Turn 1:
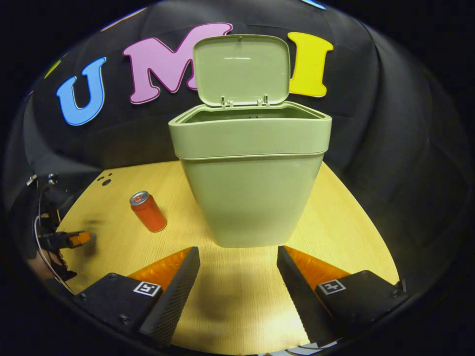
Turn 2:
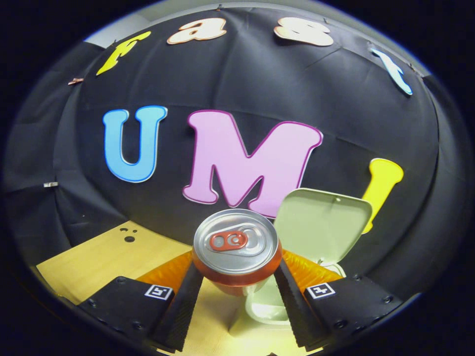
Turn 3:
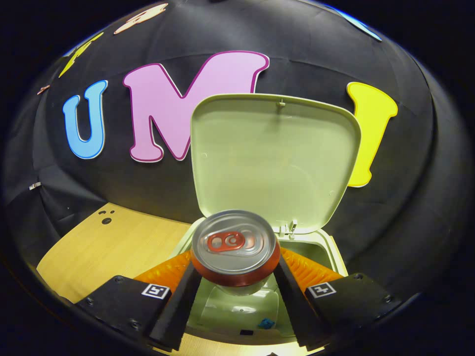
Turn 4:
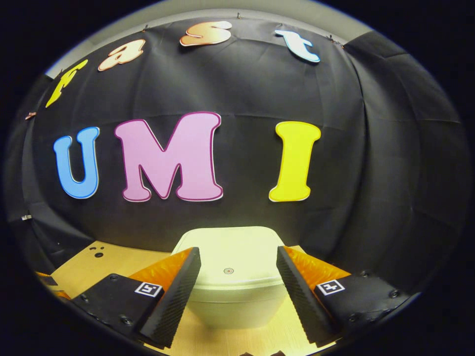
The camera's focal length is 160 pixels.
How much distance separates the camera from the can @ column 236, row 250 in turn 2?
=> 0.081 m
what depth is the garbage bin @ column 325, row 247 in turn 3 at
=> 0.168 m
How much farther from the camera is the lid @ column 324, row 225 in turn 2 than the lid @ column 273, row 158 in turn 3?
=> 0.078 m
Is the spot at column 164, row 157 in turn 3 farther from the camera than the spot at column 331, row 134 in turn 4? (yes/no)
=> no
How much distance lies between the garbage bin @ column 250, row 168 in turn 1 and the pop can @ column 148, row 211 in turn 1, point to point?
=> 0.278 m
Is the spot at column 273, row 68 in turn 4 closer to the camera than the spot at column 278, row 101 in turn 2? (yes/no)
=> no
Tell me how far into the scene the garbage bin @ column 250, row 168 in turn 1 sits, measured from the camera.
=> 0.172 m
